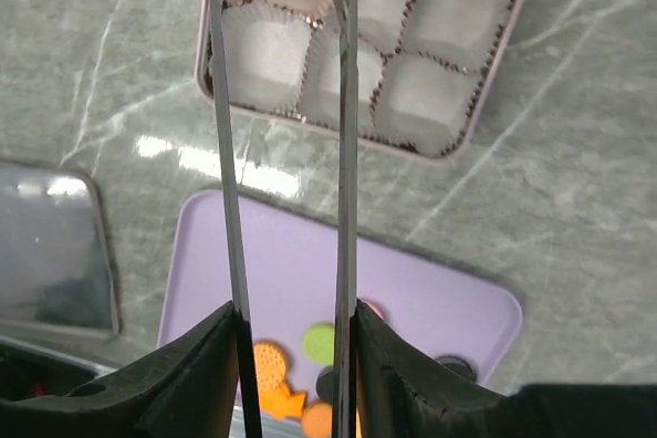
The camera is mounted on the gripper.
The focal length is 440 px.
TCP lateral offset to the purple tray at <449, 312> (metres; count left as positive)	-0.126
the orange cookie at <270, 358> offset left or right (metres; positive means left)	0.035
the orange cookie at <270, 358> distance along gripper axis (metres)	0.111
